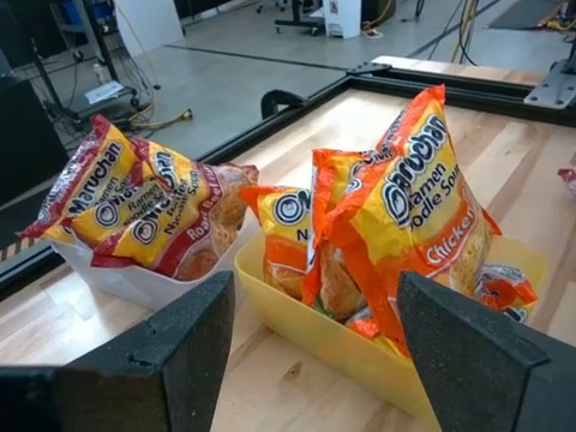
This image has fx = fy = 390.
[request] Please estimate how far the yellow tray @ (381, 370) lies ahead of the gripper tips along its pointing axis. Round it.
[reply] It's 9 centimeters.
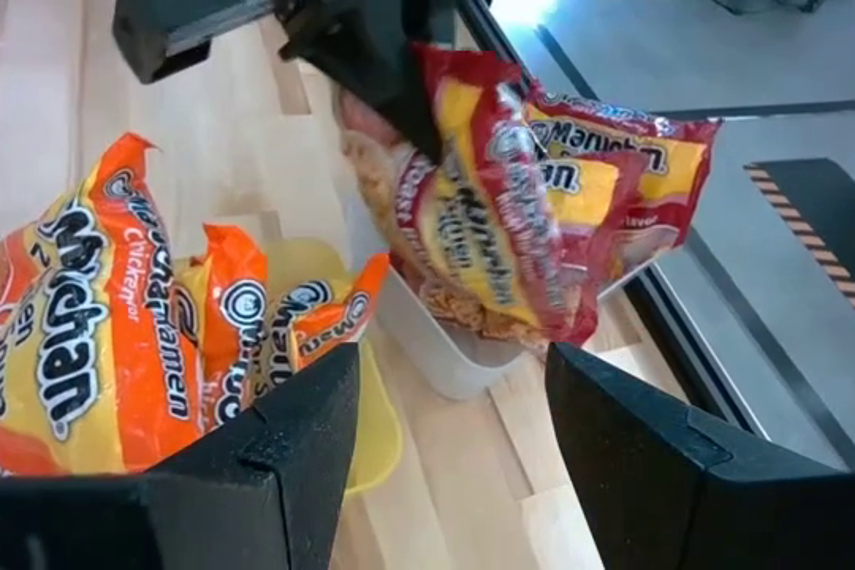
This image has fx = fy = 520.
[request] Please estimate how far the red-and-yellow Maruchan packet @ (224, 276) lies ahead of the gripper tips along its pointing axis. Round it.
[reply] It's 5 centimeters.
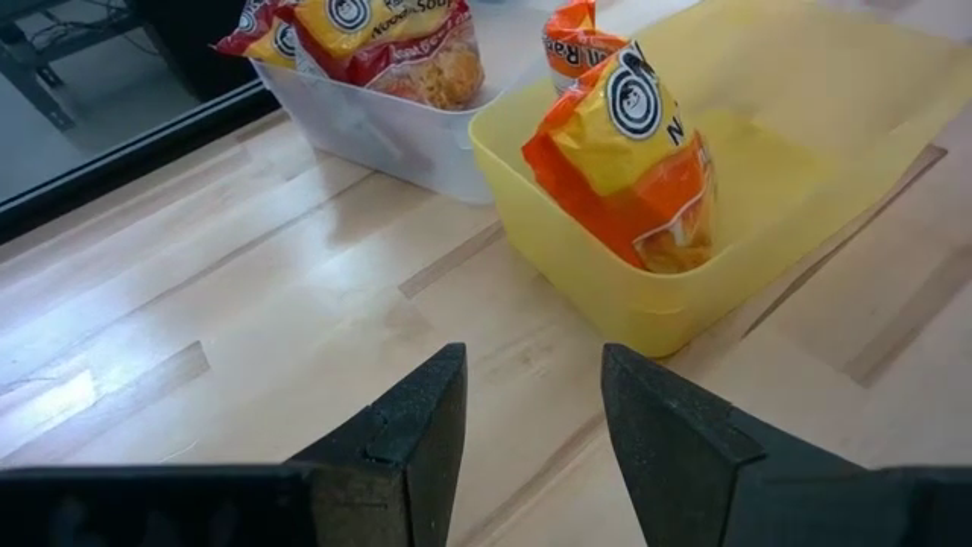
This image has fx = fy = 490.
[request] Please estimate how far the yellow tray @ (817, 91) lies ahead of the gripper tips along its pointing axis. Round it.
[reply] It's 19 centimeters.
